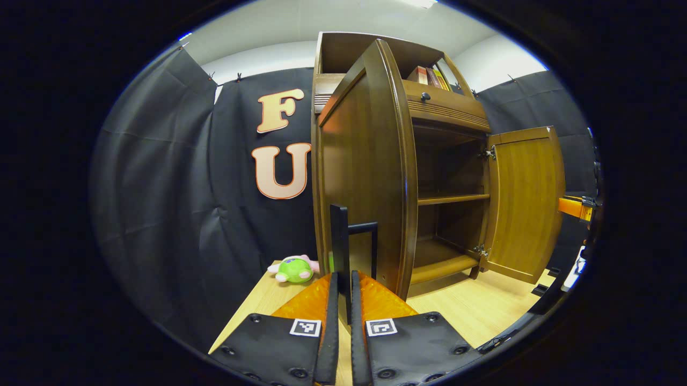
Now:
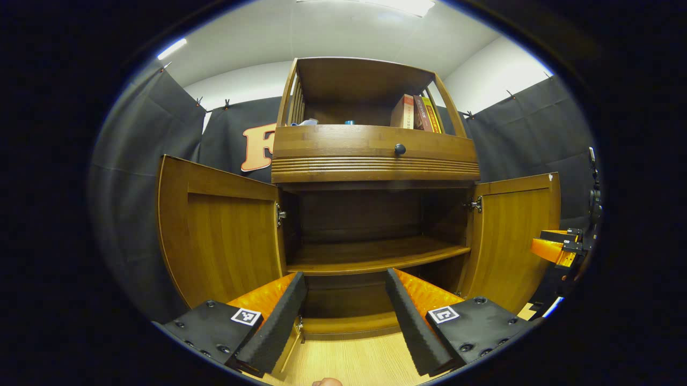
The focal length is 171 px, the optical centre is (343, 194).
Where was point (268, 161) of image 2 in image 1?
[285, 122]
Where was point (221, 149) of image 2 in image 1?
[234, 116]
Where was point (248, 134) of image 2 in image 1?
[263, 101]
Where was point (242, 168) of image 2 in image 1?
[258, 130]
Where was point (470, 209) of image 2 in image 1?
[485, 158]
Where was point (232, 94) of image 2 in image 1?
[243, 69]
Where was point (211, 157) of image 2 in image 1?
[224, 124]
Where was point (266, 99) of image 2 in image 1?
[280, 71]
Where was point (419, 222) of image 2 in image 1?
[435, 180]
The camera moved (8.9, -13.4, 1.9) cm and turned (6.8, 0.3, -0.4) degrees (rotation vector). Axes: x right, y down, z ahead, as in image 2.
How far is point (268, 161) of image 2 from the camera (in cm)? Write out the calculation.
In image 1: (285, 122)
Lens distortion: too large to triangulate
Depth by eye ~ 83.9 cm
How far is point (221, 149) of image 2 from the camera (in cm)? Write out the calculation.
In image 1: (234, 116)
Lens distortion: too large to triangulate
Depth by eye ~ 81.7 cm
